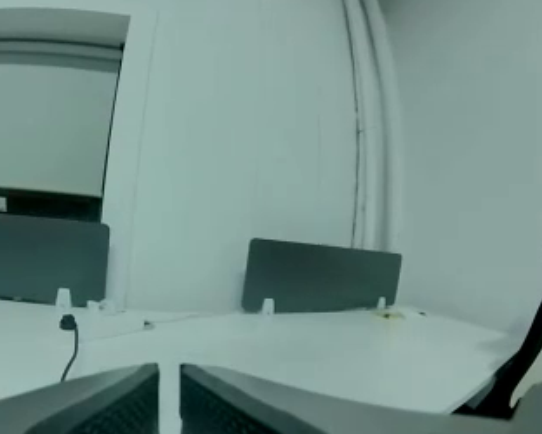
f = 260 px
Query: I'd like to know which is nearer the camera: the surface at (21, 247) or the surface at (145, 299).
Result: the surface at (21, 247)
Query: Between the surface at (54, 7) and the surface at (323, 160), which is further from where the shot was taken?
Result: the surface at (323, 160)
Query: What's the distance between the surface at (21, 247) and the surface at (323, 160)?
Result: 1152 millimeters
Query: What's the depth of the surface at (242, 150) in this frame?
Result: 948 millimeters
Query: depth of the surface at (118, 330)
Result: 484 millimeters
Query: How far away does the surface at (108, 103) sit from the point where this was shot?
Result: 844 millimeters
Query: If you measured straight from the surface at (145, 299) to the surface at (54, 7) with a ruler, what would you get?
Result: 1089 millimeters
